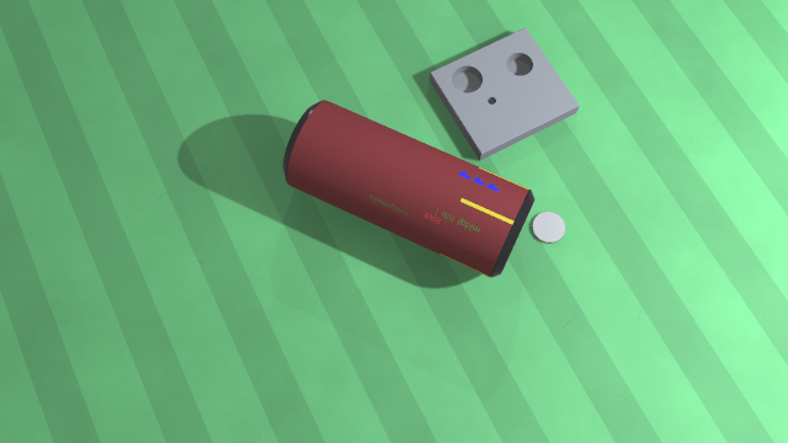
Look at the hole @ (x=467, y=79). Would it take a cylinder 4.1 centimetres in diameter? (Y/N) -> N
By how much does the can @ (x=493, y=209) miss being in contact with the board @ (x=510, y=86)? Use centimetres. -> 2.2
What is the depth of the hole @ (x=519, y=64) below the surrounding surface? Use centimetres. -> 0.9
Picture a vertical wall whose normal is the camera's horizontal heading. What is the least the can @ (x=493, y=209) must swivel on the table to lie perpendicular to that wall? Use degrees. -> 64
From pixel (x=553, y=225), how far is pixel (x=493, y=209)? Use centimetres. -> 6.6
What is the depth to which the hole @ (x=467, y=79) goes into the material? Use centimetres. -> 0.8
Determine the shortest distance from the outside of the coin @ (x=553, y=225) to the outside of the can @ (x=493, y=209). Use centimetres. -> 1.0
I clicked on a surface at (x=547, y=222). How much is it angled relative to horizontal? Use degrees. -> 0
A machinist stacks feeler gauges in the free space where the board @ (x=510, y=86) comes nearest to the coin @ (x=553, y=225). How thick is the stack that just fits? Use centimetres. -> 4.6
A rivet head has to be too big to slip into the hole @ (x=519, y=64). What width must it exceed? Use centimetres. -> 1.7
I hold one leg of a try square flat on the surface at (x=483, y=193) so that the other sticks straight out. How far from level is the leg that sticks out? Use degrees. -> 81
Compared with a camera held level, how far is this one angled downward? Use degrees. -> 70
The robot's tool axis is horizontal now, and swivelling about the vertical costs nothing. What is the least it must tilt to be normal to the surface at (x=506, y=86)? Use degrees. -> 90
